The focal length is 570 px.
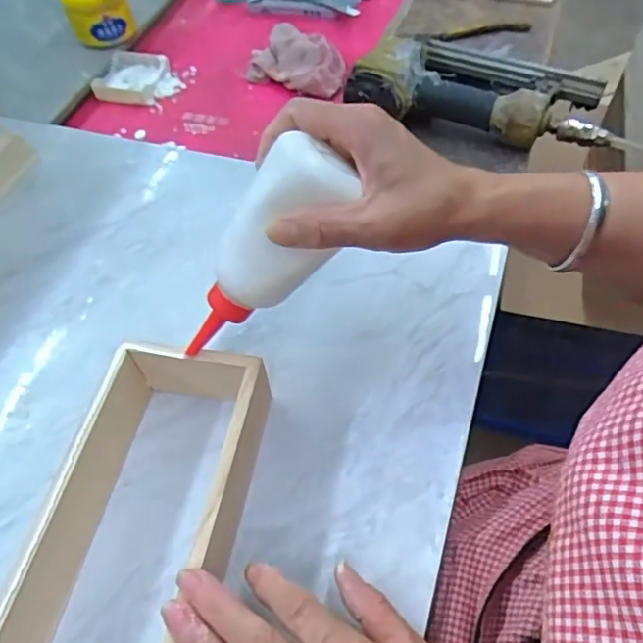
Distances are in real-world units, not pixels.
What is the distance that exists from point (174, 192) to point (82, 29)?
0.311 meters

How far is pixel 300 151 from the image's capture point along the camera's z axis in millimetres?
305

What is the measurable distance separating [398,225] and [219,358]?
15.1 centimetres

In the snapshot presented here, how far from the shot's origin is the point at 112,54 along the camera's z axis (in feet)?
2.300

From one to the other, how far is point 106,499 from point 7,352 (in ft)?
0.525

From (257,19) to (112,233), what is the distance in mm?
418

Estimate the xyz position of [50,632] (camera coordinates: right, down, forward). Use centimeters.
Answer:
(-16.5, 19.0, 34.5)

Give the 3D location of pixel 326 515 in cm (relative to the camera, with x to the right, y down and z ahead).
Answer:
(0.4, 12.6, 36.7)

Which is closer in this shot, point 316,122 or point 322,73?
point 316,122

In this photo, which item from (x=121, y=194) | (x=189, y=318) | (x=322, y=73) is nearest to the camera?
(x=189, y=318)

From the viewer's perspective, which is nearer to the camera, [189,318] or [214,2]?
[189,318]

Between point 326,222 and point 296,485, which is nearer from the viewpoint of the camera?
point 326,222

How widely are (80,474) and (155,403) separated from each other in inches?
2.77

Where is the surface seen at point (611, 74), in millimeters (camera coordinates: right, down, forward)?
(632, -538, 1233)

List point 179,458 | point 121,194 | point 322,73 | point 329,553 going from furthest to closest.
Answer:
point 322,73 → point 121,194 → point 179,458 → point 329,553

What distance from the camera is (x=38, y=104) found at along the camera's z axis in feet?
2.284

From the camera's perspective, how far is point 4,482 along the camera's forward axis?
39.5 cm

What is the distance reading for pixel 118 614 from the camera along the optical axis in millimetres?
341

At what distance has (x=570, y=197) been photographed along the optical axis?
31.9cm

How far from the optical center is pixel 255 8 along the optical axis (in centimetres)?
77.2

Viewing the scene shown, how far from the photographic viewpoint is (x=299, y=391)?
1.391 ft

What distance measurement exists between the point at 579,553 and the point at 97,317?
40.1cm

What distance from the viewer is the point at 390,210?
0.300 metres
